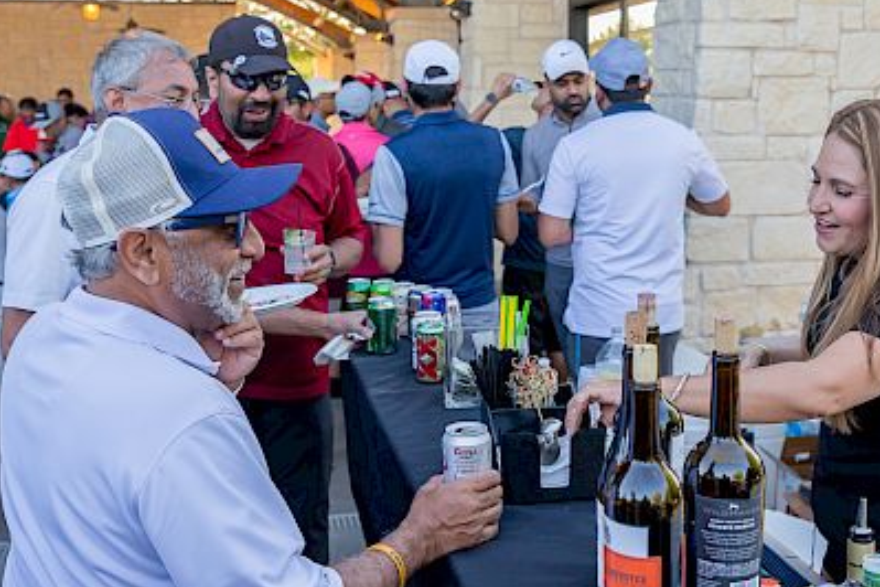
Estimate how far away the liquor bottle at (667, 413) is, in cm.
160.4
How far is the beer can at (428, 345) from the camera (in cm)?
257.0
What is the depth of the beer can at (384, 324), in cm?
291.8
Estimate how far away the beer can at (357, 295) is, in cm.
309.6
